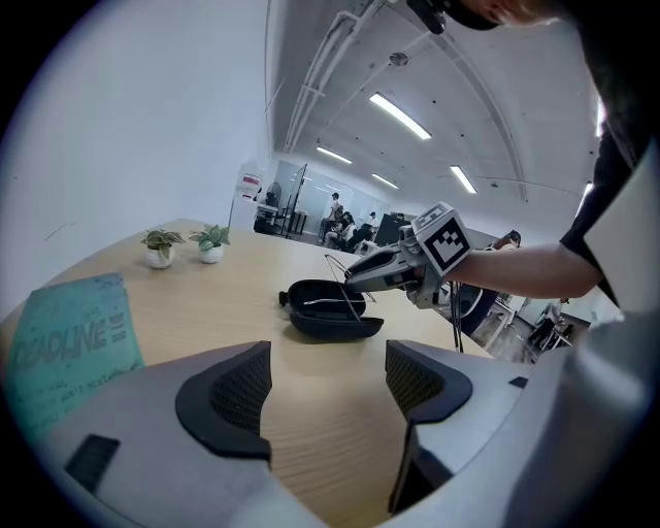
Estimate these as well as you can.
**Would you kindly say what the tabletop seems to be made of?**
The tabletop seems to be made of light-coloured wood or a wood-look laminate.

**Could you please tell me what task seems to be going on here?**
Handling glasses at an open case

**What's the depth to the case seen at 328,314? No need to be exact.**
0.3 m

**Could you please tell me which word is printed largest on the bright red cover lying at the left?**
The cover is teal, and it says "DEADLINE"

**Distance of the point at 431,166 from the lens? No need to be exact.**
3.7 m

